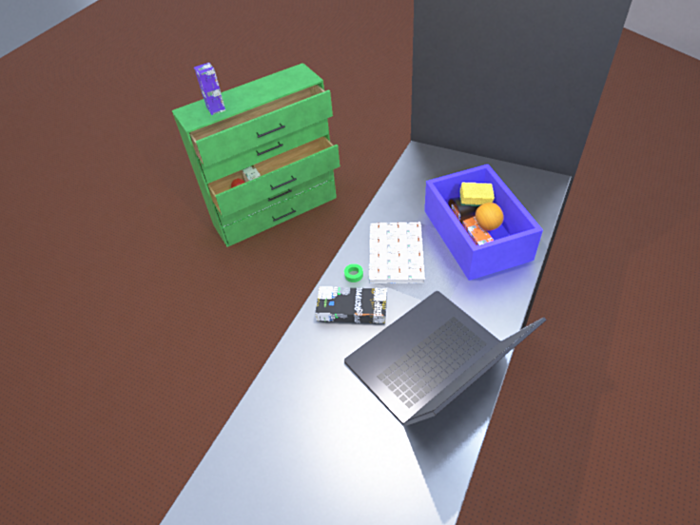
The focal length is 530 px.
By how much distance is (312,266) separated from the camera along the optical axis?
273.6 cm

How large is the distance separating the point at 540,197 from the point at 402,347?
0.708 meters

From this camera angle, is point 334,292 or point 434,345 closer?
point 434,345

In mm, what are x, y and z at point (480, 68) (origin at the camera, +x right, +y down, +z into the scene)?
(396, -589, 1609)

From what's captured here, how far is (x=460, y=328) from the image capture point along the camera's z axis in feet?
4.396

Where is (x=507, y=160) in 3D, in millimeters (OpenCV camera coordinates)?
(533, -346, 1799)

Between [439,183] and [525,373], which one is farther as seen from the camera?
[525,373]

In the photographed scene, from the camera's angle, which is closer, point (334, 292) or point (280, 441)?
point (280, 441)

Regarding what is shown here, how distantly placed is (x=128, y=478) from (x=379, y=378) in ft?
4.488

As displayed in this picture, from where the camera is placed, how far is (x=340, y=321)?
1.391 meters

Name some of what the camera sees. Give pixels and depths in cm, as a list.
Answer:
- book (396, 253): 151.4 cm
- laptop (429, 358): 128.9 cm
- sponge (476, 194): 151.1 cm
- box (351, 304): 138.2 cm

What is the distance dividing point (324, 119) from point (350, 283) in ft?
4.666

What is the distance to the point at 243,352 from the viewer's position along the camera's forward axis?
241.7 centimetres

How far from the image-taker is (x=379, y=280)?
146.1cm

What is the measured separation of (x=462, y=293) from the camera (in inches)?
56.23

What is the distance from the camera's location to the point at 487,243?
1379mm

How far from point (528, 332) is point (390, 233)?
1.888 feet

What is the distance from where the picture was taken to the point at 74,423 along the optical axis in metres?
2.233
